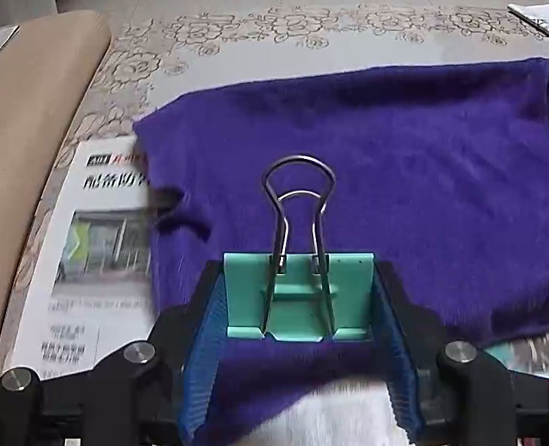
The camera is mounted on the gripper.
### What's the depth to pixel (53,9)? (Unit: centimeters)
133.0 cm

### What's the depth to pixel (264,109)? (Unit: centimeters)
31.2 cm

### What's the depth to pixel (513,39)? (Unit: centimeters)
42.3 cm

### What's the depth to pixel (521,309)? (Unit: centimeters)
19.2 cm

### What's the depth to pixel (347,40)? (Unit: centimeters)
42.0 cm

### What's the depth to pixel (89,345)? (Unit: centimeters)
22.5 cm

